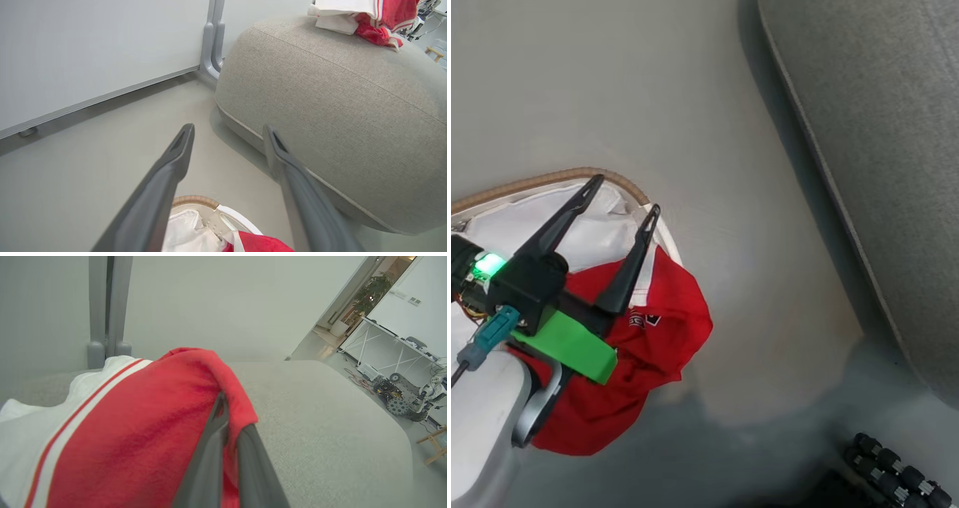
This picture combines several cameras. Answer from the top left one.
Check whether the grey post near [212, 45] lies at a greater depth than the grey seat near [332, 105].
Yes
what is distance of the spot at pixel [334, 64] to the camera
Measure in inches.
Approx. 11.6 in
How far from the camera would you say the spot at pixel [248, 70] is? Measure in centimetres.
Approx. 36.9 cm
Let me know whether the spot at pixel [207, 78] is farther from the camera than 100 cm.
No
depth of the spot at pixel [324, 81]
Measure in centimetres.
Approx. 29.9 cm
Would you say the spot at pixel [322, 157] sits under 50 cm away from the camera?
Yes
